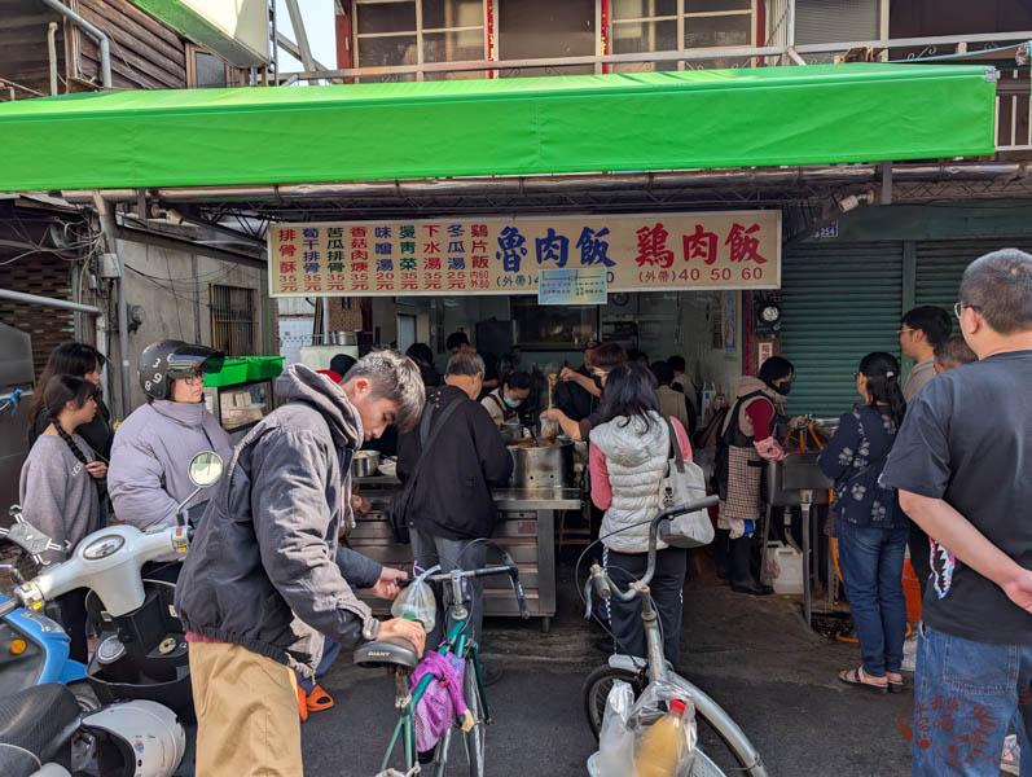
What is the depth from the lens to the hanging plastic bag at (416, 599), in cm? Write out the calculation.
Opposite edges: (426, 570), (426, 632)
Physical size across the view: about 23.0 cm
Size in the image = 632 - 570 = 62 px
Focal length: about 680 px
Distance = focal length * physical size / size in the image = 680 * 23.0 / 62 = 252.3 cm
